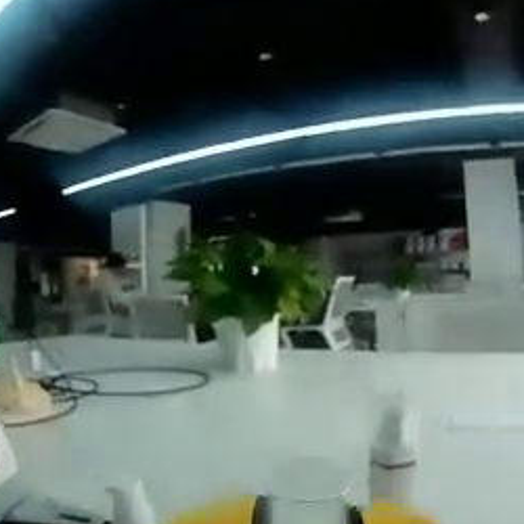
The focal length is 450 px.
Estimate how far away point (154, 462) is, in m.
0.46
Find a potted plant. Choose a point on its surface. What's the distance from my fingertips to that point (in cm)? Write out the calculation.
Where the fingertips would meet: at (361, 472), depth ~ 12.8 cm
Potted plant: at (252, 286), depth ~ 93.5 cm
Forward = object depth - fingertip depth = 93.5 - 12.8 = 80.7 cm
Right of the fingertips ~ -16.3 cm
Down from the fingertips ~ -6.6 cm
Distance = sqrt(forward**2 + right**2 + down**2) = sqrt(80.7**2 + (-16.3)**2 + (-6.6)**2) = 82.6 cm
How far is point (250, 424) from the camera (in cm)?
61.7
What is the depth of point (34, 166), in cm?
403.4
